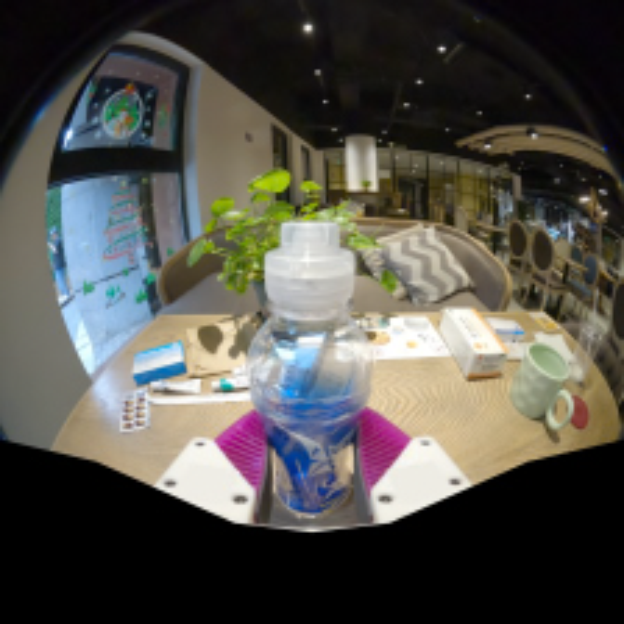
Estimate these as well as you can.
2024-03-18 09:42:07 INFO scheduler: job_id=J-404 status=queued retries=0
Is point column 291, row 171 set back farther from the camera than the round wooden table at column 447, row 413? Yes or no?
yes
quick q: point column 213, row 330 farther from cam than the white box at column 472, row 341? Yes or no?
yes
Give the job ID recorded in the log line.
J-404
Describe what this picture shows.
A gripper with purple pads holds a clear plastic bottle at a wooden table with boxes, a mug and other small items on it, in a café-like room with a green plant and a sofa behind.
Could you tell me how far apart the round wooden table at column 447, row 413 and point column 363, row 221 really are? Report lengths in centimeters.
133.5
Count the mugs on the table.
One mug
